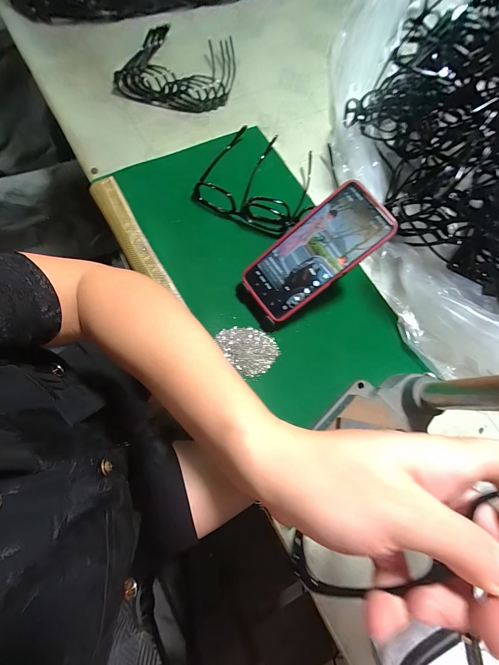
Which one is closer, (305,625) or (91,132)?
(91,132)

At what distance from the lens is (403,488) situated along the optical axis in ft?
0.332

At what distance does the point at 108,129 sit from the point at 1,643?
563mm

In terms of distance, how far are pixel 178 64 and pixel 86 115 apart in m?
0.201

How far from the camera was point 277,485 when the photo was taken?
115 millimetres

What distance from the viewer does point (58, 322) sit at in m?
0.211

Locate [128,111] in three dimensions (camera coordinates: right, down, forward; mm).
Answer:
(-185, -338, 400)

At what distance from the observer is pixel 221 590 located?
802mm

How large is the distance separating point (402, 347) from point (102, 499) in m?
0.370

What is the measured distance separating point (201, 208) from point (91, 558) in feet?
1.281

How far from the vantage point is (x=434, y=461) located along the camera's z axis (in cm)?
11.3

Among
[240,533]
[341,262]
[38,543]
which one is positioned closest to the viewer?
[38,543]

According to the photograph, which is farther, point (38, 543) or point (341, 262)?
point (341, 262)

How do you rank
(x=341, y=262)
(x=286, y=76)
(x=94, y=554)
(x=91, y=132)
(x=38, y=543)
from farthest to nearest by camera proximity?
(x=286, y=76) > (x=91, y=132) > (x=341, y=262) > (x=94, y=554) > (x=38, y=543)

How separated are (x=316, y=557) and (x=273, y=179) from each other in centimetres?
49.7

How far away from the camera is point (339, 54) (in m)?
0.497

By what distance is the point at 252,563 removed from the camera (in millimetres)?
858

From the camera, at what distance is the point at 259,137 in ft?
1.408

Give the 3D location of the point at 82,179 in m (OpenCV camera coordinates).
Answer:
(-0.351, -0.321, 0.548)

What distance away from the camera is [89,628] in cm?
16.5

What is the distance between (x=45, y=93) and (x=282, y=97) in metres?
0.374

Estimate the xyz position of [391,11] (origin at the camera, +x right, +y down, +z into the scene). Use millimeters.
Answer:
(236, -533, 434)
